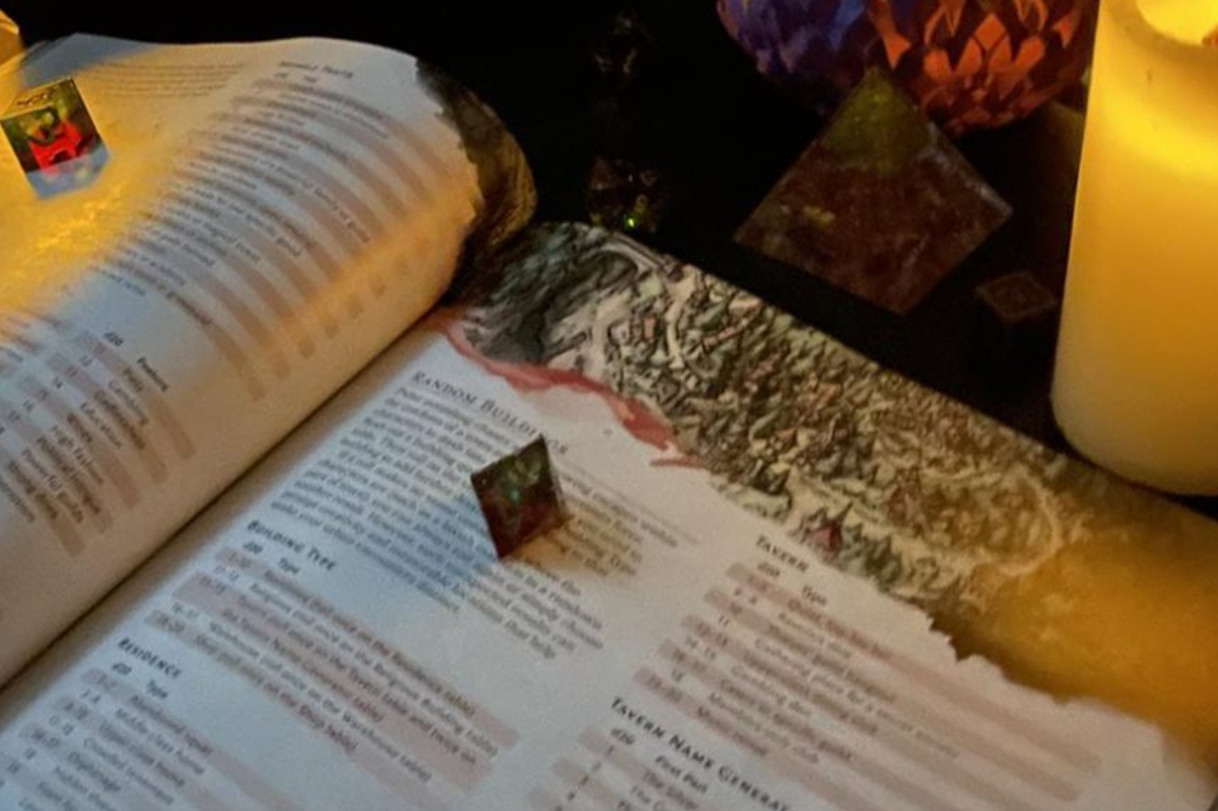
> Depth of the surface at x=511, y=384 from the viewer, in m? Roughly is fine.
Approximately 0.51 metres.
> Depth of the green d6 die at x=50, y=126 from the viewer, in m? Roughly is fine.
Approximately 0.54 metres.
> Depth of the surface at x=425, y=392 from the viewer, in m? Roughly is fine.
Approximately 0.51 metres.
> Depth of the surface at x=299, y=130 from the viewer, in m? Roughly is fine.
Approximately 0.52 metres.
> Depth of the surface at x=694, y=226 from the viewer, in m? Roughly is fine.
Approximately 0.54 metres.
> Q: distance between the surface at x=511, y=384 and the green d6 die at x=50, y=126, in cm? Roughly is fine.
Approximately 11 centimetres.
